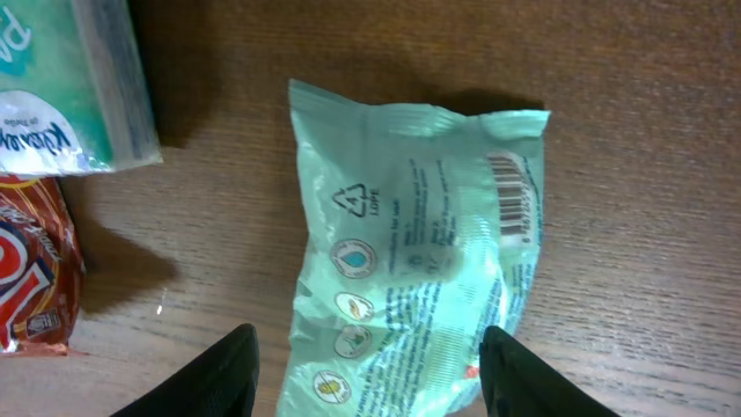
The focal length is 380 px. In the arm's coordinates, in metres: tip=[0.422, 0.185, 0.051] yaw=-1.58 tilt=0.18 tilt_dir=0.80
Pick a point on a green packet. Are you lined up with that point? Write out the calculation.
Green packet: pixel (420, 174)
Where the gripper would land: (374, 309)
Offset right in the picture: about 0.012 m
Offset up in the picture: about 0.040 m
Picture right, in the arm's axes = (cos(yaw), sin(yaw)) = (cos(-1.58), sin(-1.58)) = (-0.009, -1.000)
Picture up, in the arm's axes = (-sin(yaw), cos(yaw)) = (1.000, -0.009)
Move = offset right * picture right + offset up * picture up = 0.012 * (-0.009, -1.000) + 0.040 * (1.000, -0.009) = (0.040, -0.012) m
Goal = tip + move = (0.422, 0.185) + (0.040, -0.012) = (0.462, 0.173) m
Length of the move = sqrt(0.040^2 + (-0.012)^2) = 0.042 m
Lined up (within 0.02 m)? 0.042 >= 0.02, so no
